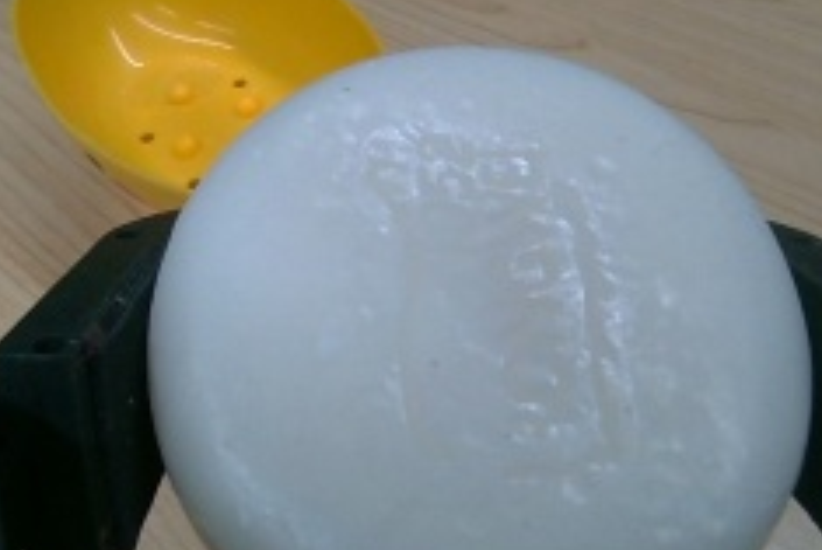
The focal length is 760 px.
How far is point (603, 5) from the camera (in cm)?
27.5
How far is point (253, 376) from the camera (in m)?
0.07
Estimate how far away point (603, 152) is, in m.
0.08
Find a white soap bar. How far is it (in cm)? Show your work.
Position in the image: (480, 345)
Edges: (152, 352), (806, 352)
Apparent span = 806 - 152 = 654 px
True span ≈ 6.3 cm
Distance from the camera = focal length * true span / apparent span = 760 * 6.3 / 654 = 7.3 cm
